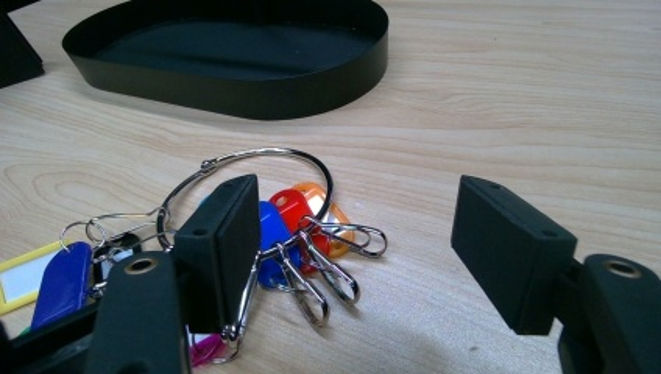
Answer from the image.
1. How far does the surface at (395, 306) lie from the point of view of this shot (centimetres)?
It's roughly 13.2 cm from the lens.
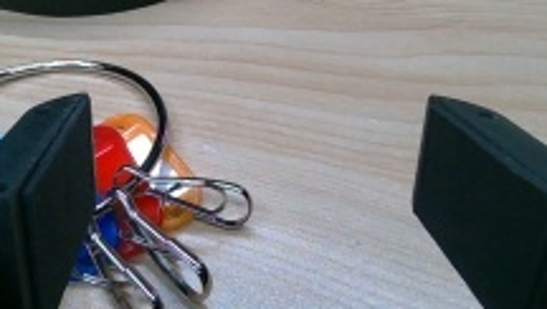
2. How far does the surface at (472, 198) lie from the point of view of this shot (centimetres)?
It's roughly 8.8 cm from the lens.
